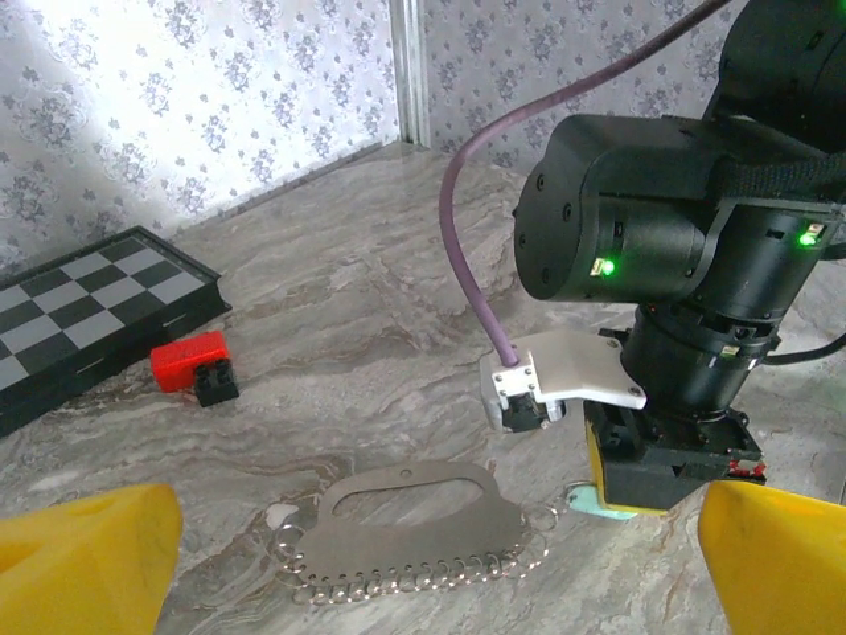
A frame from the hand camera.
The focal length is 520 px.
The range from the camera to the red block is 436mm.
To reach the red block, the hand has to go left.
